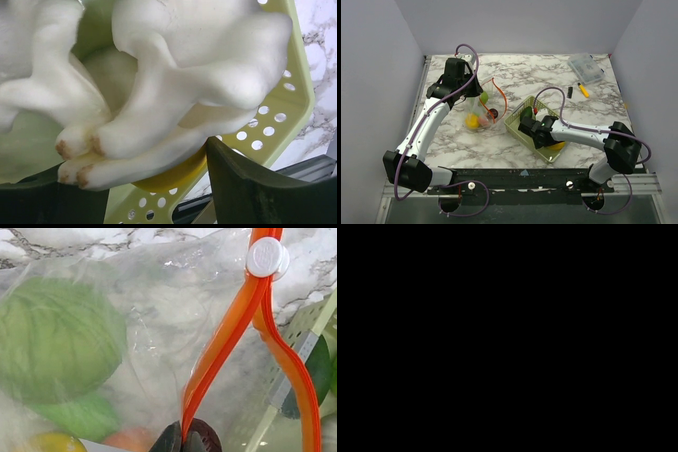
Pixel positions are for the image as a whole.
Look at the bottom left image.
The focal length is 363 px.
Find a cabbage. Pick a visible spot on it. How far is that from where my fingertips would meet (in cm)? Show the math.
Where the fingertips would meet: pixel (181, 440), depth ≈ 14.9 cm
Cabbage: pixel (51, 339), depth ≈ 29.5 cm
Forward = object depth - fingertip depth = 29.5 - 14.9 = 14.6 cm
Right of the fingertips ≈ -11.3 cm
Down from the fingertips ≈ -6.4 cm
Straight-line distance = √(forward² + right² + down²) = √(14.6² + (-11.3)² + (-6.4)²) = 19.5 cm
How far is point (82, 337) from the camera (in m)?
0.302
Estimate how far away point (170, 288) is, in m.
0.356
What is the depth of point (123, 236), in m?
0.357
